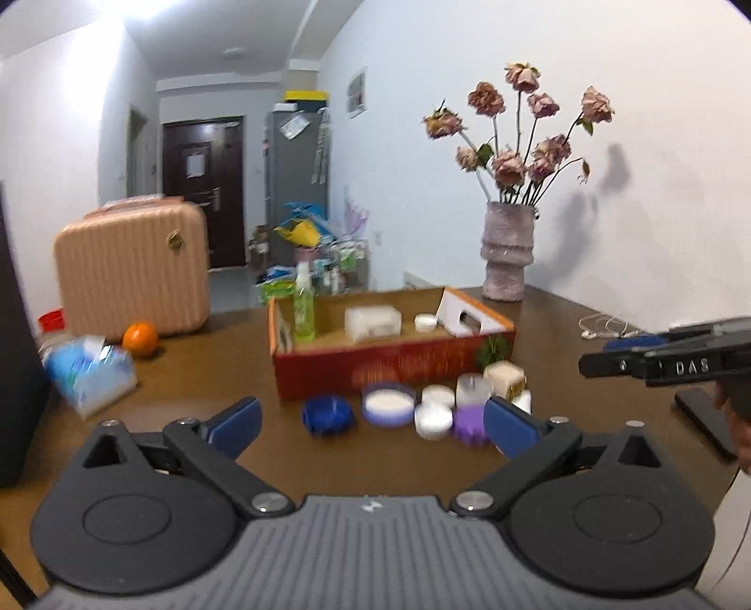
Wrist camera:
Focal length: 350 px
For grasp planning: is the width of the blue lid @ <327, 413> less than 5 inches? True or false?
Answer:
True
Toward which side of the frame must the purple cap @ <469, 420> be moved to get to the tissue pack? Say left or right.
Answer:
Left
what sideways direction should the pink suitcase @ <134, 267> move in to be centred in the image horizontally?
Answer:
Right
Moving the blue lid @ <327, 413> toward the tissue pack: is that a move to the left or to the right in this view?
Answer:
Left
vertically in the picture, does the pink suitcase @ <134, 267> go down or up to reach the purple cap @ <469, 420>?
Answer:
Down
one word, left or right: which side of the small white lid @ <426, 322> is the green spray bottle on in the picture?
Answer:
Left
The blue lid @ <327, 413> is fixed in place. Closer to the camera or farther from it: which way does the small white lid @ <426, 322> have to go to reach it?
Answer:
Closer
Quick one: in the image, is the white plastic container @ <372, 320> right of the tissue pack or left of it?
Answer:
Right
